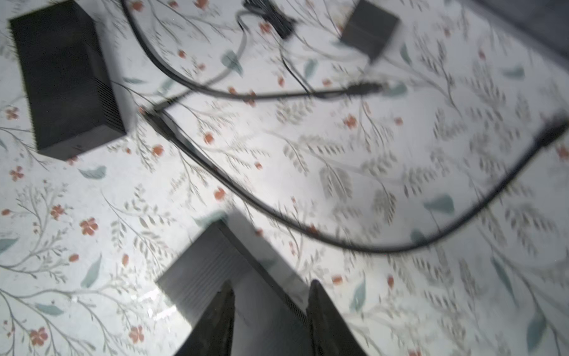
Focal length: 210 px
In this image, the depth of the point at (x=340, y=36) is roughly 23.4 centimetres.
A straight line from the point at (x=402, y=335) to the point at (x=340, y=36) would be 28.6 centimetres long.
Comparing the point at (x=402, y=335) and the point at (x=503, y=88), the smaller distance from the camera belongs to the point at (x=402, y=335).
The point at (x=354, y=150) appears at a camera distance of 22.5 centimetres.
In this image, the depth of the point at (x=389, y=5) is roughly 24.9 centimetres.
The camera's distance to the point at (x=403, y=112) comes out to 23.3 centimetres.
